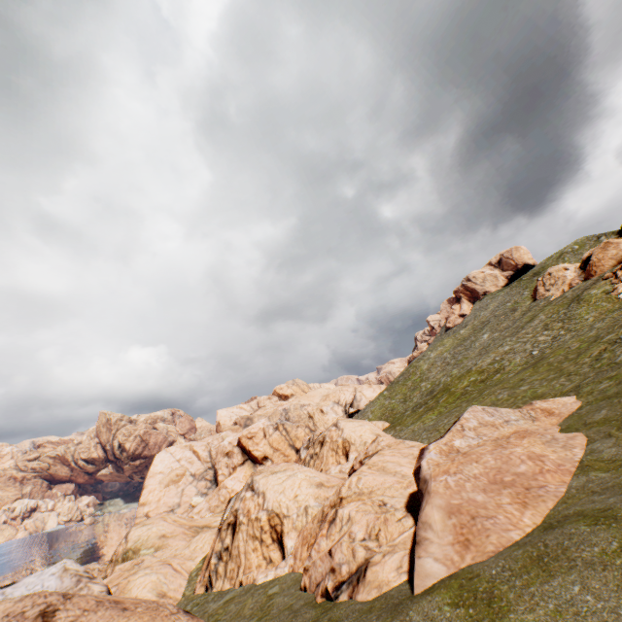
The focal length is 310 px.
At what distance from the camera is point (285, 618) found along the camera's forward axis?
37.7 ft

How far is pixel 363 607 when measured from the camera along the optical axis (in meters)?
8.26

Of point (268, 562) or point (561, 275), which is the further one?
point (561, 275)

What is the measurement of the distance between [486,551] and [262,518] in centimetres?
1767

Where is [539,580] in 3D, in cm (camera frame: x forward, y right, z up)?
(526, 387, -456)

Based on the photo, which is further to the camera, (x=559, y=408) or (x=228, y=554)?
(x=228, y=554)

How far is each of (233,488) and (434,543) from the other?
229 feet

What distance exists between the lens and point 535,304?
227ft

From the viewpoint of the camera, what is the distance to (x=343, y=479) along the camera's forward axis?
2516 cm

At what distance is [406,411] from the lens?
61875 mm

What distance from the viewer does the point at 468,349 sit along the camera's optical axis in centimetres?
7412

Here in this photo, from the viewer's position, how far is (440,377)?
232ft

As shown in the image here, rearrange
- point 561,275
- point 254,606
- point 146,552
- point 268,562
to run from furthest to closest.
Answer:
point 561,275 > point 146,552 > point 268,562 > point 254,606

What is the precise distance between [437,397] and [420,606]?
50.6m

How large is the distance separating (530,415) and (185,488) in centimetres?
8257

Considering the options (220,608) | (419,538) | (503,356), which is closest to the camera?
(419,538)

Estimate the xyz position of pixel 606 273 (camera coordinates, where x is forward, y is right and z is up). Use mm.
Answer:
(49438, 47043, 5948)

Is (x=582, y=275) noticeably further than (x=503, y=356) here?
Yes

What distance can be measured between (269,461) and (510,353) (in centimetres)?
5460

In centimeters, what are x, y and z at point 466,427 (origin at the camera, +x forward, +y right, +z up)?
(1599, 802, -597)

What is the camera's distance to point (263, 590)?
53.2 feet

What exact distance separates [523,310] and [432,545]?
7819 cm

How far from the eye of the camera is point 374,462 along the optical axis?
20.0 m
